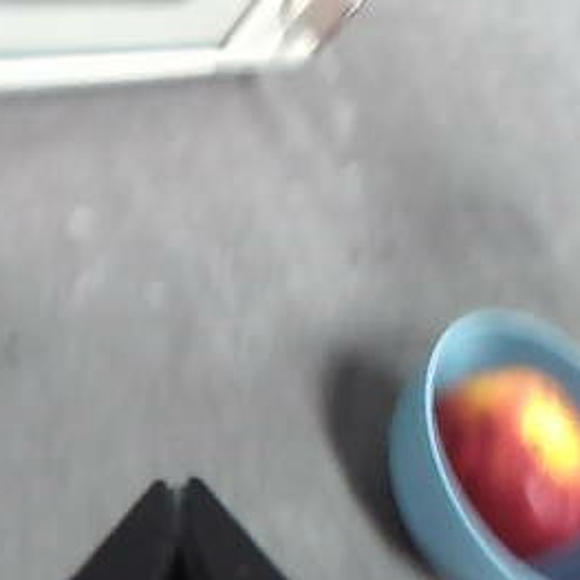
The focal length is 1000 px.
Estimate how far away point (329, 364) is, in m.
0.453
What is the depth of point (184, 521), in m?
0.107
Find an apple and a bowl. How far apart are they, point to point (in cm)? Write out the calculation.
Apple: at (519, 455), depth: about 38.2 cm
Bowl: at (431, 473), depth: about 37.8 cm
Difference across the image: about 3.5 cm
Depth difference = 38.2 - 37.8 = 0.4 cm
Distance = sqrt(difference across the image^2 + depth difference^2) = sqrt(3.5^2 + 0.4^2) = 3.5 cm
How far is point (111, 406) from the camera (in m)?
0.385
